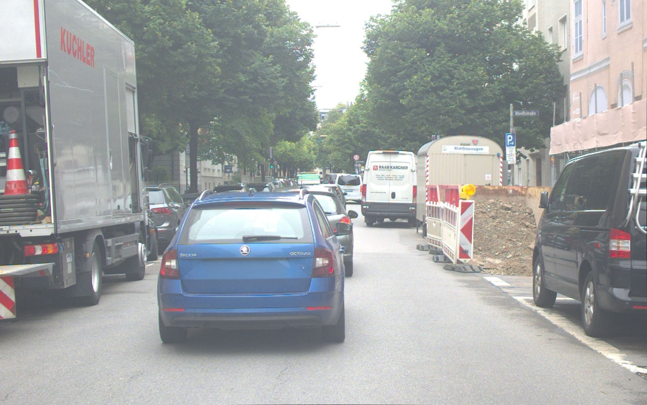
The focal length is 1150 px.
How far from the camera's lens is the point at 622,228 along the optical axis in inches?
432

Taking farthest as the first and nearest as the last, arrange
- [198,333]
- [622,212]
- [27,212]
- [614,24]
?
[614,24]
[27,212]
[622,212]
[198,333]

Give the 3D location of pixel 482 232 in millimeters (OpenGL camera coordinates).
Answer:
(2830, -587, -20265)

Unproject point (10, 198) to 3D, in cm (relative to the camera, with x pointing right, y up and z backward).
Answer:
(-405, -1, -1505)

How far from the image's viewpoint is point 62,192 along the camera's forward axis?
41.2 ft

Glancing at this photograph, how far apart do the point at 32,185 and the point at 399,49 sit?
1363 inches

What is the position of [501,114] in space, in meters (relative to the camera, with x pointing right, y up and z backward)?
(7.04, 3.26, -45.18)

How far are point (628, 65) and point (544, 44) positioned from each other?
1426 cm

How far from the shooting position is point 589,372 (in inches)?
373

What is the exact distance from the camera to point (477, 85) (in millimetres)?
44479

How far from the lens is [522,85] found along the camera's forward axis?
45.7 metres

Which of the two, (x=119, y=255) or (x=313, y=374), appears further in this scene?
(x=119, y=255)

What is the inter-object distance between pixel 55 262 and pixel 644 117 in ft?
62.1

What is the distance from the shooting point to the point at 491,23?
45550 millimetres

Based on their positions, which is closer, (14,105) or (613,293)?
(613,293)

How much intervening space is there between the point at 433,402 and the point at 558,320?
18.4 feet

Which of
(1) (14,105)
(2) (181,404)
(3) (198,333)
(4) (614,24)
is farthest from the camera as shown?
(4) (614,24)

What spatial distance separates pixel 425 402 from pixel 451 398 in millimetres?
283

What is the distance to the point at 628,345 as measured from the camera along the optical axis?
446 inches

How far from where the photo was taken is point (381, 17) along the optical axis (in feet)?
158

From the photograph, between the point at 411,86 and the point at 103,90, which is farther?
the point at 411,86

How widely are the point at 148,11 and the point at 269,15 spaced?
4259 millimetres

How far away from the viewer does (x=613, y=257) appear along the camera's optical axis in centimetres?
1112
